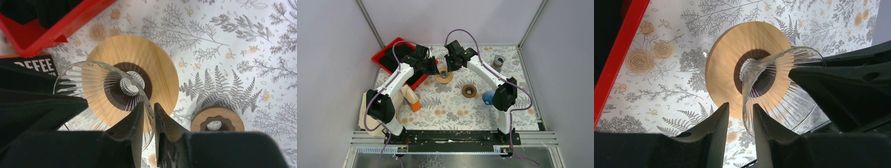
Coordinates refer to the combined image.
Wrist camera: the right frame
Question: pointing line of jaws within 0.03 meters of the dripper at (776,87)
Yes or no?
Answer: No

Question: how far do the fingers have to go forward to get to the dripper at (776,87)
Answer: About 0.042 meters

